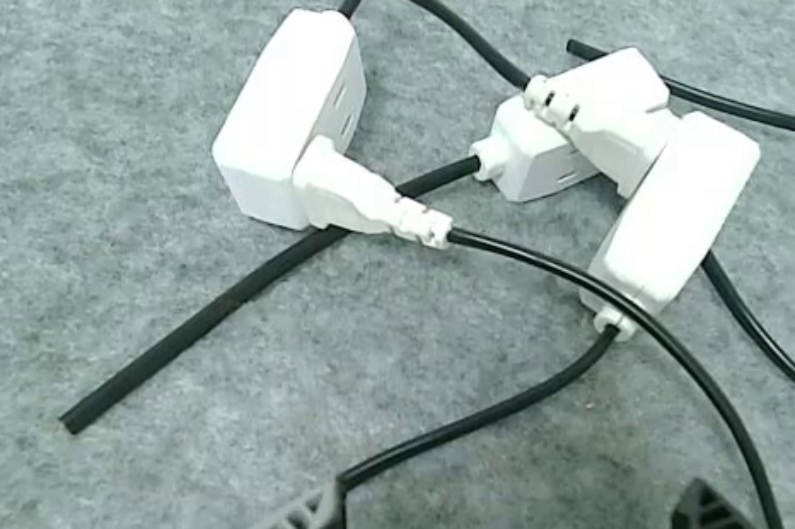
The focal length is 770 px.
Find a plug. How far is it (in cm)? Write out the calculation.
Position in the image: (369, 202)
Opposite edges: (296, 166), (414, 242)
Size in the image = √((414 − 296)² + (242 − 166)²) = 140 px
Real size ≈ 3.3 cm
Depth = focal length × real size / size in the image = 770 × 3.3 / 140 = 18.1 cm
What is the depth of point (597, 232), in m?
0.226
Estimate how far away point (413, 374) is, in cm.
19.2
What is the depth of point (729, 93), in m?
0.269
